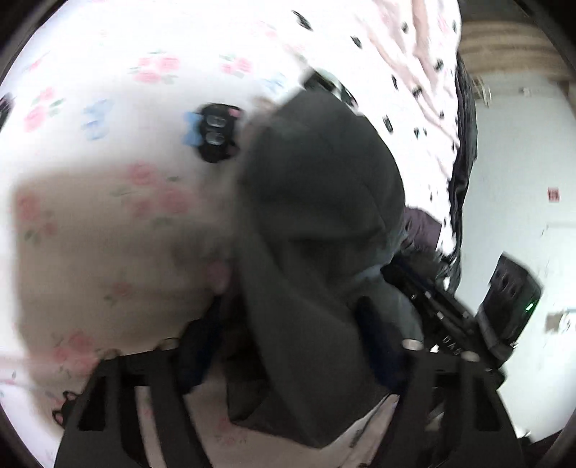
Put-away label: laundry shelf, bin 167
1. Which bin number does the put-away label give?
The label gives bin 167.
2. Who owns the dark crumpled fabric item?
Can't tell from the photo.
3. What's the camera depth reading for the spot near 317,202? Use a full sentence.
The spot near 317,202 has a depth from the camera of 0.101 m.
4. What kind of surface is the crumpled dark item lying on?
It is lying on pale, patterned fabric that looks like bedding.
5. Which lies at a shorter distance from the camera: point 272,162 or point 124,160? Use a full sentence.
Depth-wise, of point 272,162 and point 124,160, the nearer is point 124,160.
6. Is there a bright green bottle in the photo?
No, there is no bright green bottle in view.
